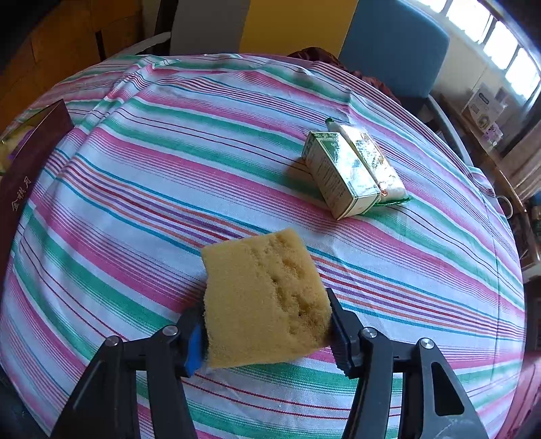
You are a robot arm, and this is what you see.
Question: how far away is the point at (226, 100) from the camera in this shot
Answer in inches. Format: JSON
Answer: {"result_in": 7.8}

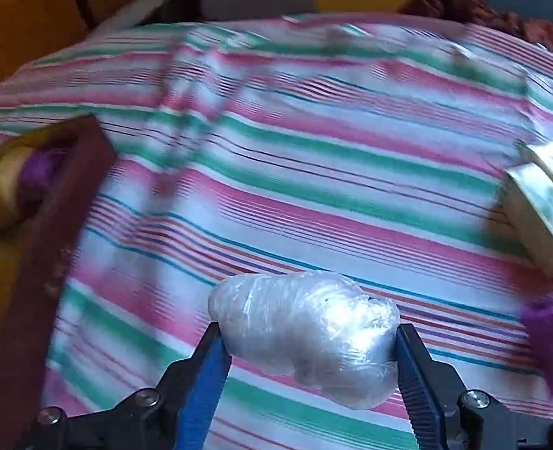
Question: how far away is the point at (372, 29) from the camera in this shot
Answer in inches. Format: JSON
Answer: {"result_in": 12.7}

